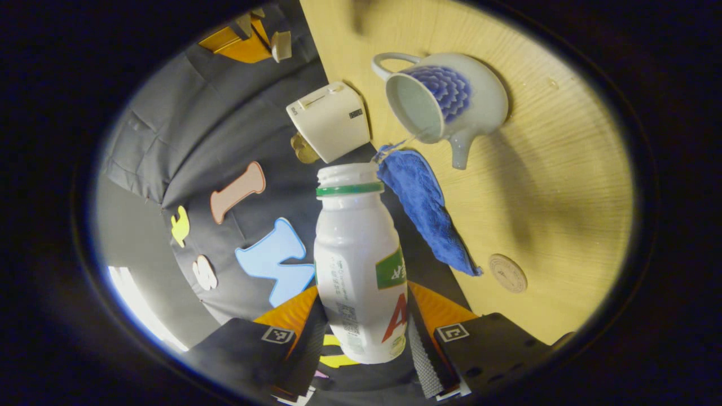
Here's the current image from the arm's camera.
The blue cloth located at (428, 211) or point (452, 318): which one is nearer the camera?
point (452, 318)
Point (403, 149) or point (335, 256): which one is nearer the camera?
point (335, 256)
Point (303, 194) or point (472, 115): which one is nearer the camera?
point (472, 115)
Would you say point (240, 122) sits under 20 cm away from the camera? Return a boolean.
False
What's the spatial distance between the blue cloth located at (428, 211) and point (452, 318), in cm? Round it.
31
